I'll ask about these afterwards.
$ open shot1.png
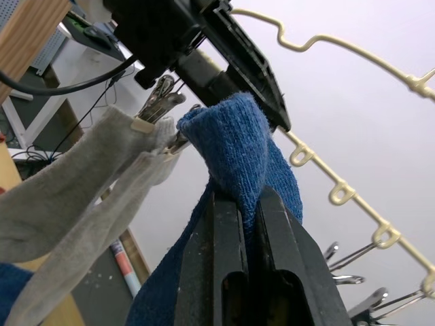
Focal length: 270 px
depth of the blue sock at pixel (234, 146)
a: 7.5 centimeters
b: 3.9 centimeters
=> a
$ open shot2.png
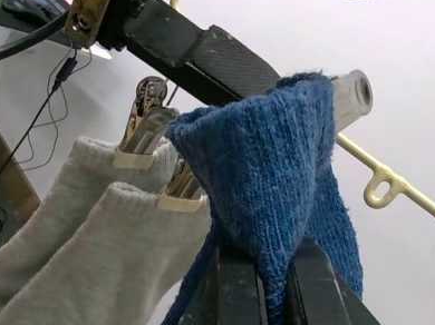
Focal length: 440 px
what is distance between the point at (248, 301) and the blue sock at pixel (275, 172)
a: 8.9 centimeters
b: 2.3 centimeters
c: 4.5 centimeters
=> b
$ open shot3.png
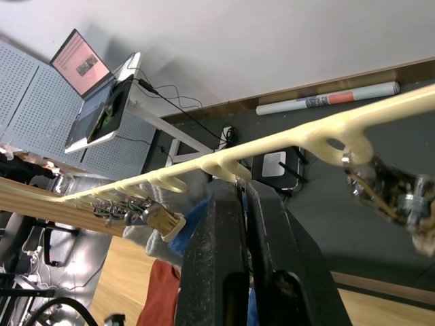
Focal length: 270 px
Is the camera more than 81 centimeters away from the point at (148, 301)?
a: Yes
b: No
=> b
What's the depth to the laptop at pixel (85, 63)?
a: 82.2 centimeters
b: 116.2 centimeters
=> b
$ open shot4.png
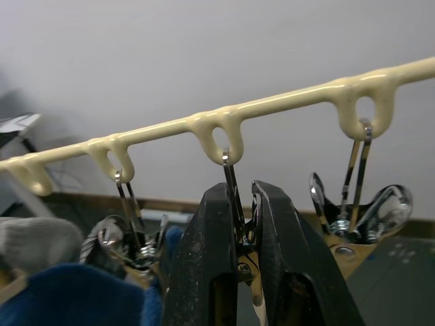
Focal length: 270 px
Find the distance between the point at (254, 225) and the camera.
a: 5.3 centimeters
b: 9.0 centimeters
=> b
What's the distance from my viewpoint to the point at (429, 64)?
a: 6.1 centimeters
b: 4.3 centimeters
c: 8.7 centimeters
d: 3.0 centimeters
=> c
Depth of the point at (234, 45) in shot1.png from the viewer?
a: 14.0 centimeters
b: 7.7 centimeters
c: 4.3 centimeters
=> a
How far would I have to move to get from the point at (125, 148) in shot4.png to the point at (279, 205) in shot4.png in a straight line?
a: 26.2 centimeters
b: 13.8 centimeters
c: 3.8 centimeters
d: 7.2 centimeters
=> d
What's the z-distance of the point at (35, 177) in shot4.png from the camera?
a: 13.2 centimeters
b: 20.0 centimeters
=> a
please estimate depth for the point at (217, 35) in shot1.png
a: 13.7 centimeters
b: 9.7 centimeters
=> a
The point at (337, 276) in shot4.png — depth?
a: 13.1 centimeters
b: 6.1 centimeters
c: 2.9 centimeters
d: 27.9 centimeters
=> b
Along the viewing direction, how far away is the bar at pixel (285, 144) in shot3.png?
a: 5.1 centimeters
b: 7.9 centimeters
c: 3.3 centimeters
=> b
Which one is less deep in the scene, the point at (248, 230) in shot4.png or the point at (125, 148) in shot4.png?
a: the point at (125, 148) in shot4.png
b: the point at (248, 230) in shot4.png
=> b
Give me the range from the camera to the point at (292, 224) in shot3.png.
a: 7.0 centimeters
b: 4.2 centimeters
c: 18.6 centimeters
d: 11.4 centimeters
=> a
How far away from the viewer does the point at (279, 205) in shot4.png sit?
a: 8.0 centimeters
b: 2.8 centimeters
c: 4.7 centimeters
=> a
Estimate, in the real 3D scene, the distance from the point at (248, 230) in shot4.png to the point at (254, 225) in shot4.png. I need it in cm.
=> 0.5 centimeters
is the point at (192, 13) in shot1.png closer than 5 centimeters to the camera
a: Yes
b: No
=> b
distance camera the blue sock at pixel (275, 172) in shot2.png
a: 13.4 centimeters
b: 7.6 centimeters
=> b
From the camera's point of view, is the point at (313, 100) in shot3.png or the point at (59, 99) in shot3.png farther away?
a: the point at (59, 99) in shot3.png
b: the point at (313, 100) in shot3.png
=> a
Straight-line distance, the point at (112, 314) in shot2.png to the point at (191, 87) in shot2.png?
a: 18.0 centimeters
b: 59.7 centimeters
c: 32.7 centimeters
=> a
